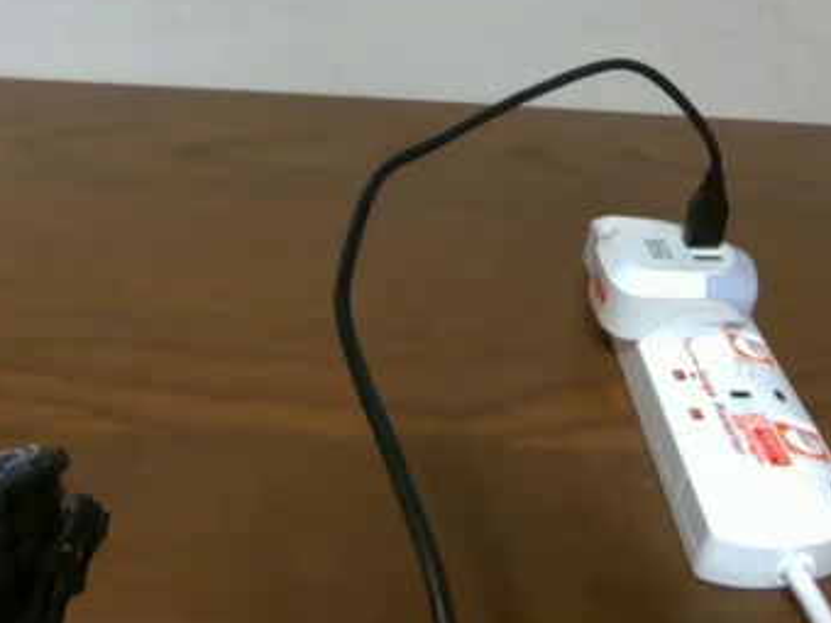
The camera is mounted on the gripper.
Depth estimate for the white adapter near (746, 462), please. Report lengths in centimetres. About 28.9 centimetres
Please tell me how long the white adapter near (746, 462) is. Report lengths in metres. About 0.156 metres
